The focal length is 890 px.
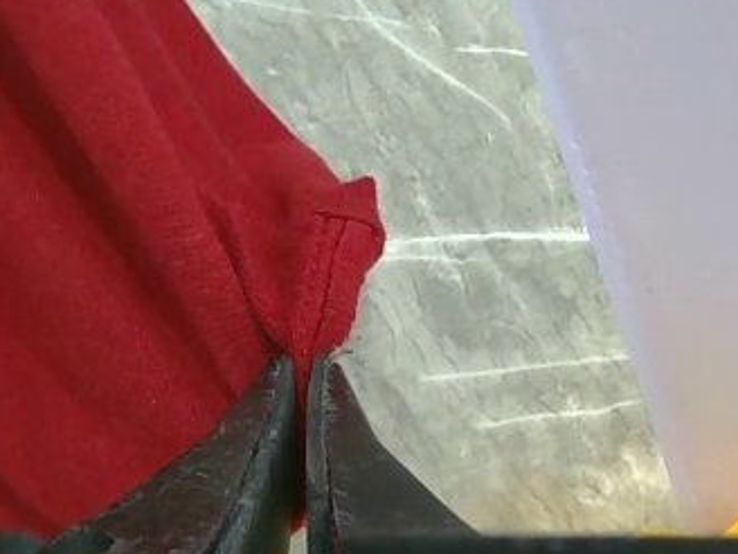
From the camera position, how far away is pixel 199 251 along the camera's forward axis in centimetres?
18.5

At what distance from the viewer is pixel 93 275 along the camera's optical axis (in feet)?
0.64

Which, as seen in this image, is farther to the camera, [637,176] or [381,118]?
[637,176]

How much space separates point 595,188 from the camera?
0.32 m

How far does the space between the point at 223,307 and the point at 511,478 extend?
14.4 centimetres

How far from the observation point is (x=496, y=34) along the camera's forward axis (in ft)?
1.01

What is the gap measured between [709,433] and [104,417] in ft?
0.72

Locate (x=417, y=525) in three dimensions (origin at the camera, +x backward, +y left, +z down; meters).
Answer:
(-0.082, -0.004, 0.023)

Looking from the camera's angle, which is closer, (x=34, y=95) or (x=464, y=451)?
(x=34, y=95)

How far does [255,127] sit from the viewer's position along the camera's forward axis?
21.5 cm

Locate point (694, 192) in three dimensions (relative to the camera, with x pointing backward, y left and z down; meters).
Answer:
(-0.292, -0.106, -0.027)

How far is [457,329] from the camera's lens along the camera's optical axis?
0.940ft

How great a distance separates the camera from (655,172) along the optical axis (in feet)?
0.99

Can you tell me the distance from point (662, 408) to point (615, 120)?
107 millimetres

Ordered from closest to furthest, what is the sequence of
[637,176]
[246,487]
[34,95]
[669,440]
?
[246,487] < [34,95] < [637,176] < [669,440]

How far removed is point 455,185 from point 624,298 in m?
0.08

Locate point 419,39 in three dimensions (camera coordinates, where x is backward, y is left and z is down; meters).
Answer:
(-0.291, -0.016, -0.078)

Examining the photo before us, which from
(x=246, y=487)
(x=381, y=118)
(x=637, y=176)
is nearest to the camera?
(x=246, y=487)

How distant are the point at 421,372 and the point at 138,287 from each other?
11.0cm

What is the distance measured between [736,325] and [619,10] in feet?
0.36

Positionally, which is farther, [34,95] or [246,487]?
[34,95]

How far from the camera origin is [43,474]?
0.20m

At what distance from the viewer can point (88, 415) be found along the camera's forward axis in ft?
0.65
